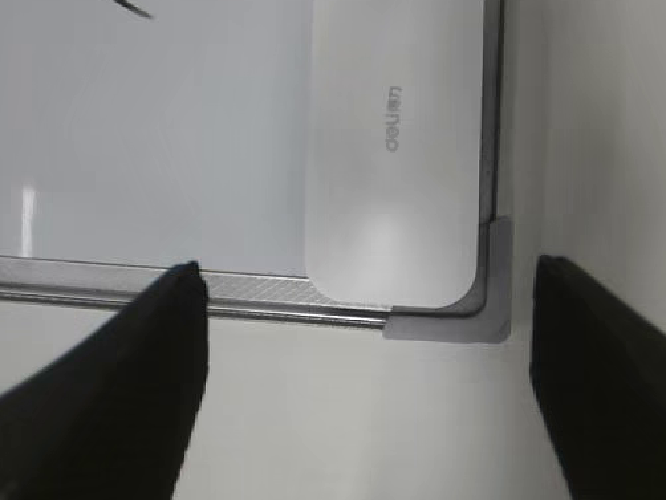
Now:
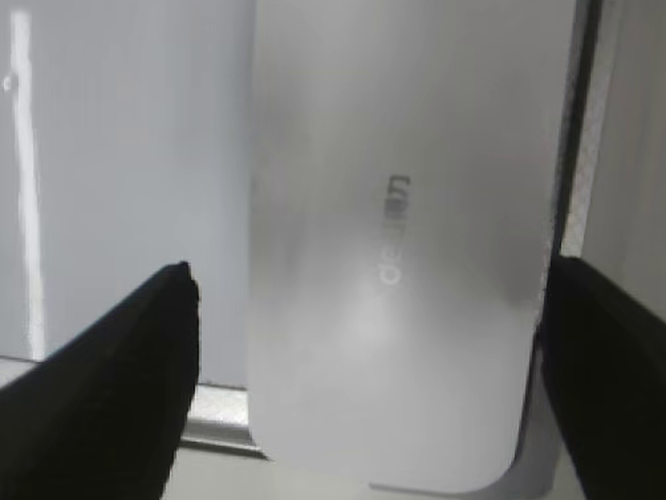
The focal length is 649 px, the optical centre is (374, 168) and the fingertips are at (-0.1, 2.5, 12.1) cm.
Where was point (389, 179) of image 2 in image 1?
[389, 89]
